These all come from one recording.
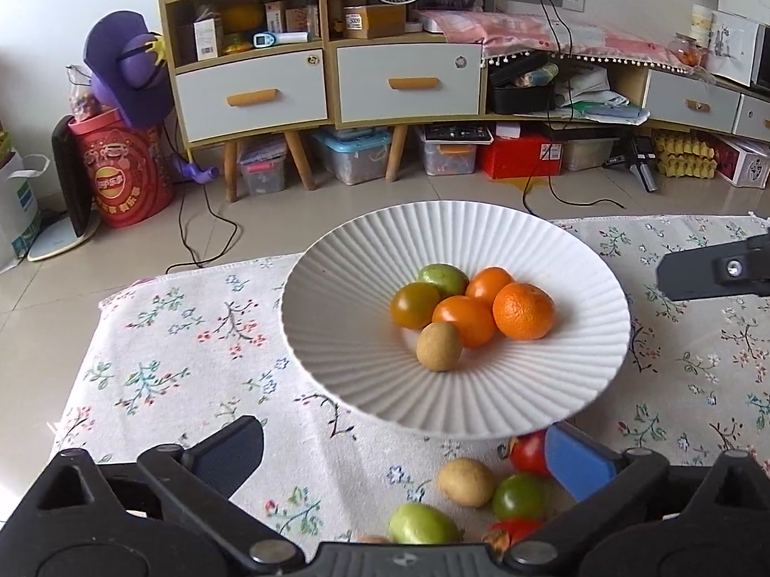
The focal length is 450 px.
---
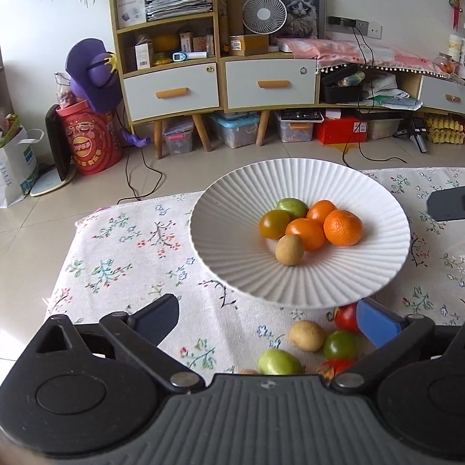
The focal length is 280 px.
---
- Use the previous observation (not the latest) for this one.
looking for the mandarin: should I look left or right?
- right
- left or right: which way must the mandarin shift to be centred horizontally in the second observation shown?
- left
